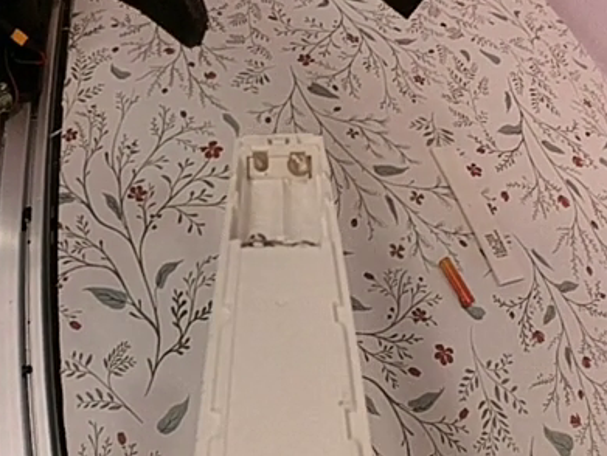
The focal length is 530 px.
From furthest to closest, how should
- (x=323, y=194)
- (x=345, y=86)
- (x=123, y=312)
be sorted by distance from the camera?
(x=345, y=86) → (x=123, y=312) → (x=323, y=194)

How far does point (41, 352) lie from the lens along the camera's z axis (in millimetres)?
328

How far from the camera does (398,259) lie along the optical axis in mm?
425

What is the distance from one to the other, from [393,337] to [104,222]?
9.36 inches

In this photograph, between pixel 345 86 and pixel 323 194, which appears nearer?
pixel 323 194

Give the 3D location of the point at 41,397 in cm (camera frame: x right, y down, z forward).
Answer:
(-17.5, 11.3, 31.1)

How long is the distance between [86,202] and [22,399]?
16.5 cm

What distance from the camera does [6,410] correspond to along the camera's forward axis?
300 mm

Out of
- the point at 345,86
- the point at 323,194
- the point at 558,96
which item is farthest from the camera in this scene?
the point at 558,96

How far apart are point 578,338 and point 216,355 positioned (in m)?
0.42

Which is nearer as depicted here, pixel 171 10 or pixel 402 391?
pixel 171 10

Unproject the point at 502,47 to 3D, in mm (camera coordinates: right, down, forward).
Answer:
(261, -236, 635)

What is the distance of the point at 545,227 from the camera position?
477 millimetres

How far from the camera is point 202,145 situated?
1.483 ft

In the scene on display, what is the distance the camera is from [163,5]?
151mm

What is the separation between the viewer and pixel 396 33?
601mm

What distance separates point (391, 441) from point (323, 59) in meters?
0.39

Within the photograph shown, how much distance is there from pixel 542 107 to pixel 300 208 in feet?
1.77

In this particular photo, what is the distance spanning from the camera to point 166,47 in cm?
51.6

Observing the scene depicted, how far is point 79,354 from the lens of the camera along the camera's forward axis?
1.094 ft

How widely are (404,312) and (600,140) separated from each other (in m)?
0.38

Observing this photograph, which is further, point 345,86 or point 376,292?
point 345,86

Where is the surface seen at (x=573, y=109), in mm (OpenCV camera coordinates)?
(339, -149, 595)
